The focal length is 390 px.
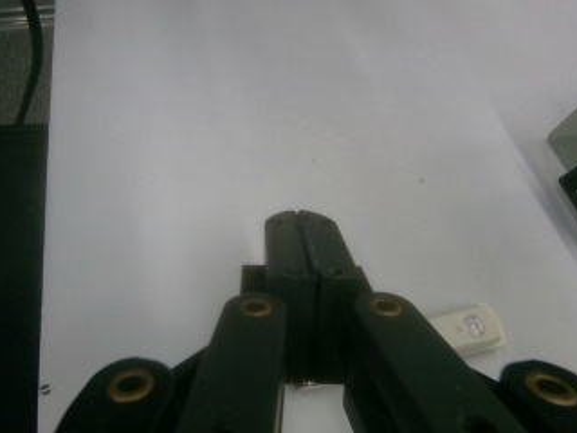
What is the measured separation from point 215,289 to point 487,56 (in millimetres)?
181

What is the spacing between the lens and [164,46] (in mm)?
179

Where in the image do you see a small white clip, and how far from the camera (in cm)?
[471,329], 13.5 cm

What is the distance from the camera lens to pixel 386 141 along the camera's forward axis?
0.170 m

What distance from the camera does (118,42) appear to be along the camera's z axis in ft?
0.577

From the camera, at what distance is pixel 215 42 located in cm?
18.5

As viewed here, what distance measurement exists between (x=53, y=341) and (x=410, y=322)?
10.6cm

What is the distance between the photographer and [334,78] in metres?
0.184

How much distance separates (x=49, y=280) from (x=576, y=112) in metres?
0.209

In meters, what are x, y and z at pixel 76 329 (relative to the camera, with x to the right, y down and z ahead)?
(-0.066, 0.035, 0.117)

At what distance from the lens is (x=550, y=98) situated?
0.198m

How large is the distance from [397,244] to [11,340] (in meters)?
0.136

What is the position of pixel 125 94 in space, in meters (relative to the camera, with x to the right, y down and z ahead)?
(-0.070, -0.052, 0.162)

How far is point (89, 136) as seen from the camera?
150 mm

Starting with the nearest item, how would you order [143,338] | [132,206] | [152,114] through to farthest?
[143,338], [132,206], [152,114]

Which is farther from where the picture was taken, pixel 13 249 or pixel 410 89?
pixel 410 89

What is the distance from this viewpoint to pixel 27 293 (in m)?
0.129

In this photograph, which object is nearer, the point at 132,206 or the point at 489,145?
the point at 132,206
